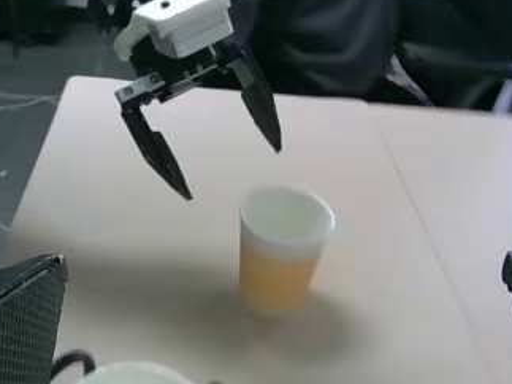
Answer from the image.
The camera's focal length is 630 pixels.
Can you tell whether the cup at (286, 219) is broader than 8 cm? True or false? false
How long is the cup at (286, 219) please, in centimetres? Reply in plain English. 10.2 cm or so.
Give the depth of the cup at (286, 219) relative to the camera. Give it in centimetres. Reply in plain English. I'd estimate 46.9 cm.
